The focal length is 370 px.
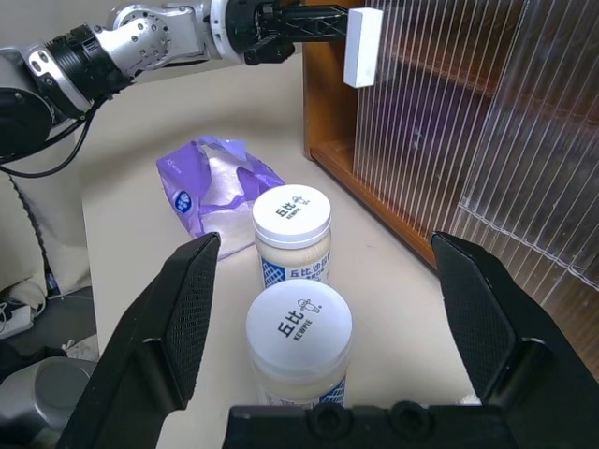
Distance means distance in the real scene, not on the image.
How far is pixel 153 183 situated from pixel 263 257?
0.771 feet

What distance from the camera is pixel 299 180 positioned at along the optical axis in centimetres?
41.6

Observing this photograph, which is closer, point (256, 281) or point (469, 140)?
point (469, 140)

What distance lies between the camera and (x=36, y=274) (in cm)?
102.5

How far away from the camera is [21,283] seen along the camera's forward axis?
3.313 ft

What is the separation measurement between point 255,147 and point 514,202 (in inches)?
12.87

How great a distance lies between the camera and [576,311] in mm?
206

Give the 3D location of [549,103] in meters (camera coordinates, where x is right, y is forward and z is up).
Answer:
(0.126, 0.181, 0.060)

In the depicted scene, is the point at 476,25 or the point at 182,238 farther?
the point at 182,238

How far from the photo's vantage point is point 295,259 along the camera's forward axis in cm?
23.1

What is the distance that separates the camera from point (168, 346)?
7.0 cm

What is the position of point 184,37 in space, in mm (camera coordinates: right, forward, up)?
(-101, 337, 172)

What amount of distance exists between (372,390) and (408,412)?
0.192 metres

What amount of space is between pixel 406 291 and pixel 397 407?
0.245m

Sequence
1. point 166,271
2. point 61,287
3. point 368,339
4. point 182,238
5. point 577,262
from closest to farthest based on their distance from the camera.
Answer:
1. point 166,271
2. point 577,262
3. point 368,339
4. point 182,238
5. point 61,287

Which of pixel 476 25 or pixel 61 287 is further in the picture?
pixel 61 287

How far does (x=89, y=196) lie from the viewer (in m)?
0.397

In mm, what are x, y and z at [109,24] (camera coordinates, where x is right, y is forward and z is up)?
(-162, 318, 174)

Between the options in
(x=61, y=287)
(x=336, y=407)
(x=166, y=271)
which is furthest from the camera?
(x=61, y=287)

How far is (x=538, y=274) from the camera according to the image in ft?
0.714

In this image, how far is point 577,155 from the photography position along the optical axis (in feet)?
0.588

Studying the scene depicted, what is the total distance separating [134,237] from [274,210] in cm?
18.4
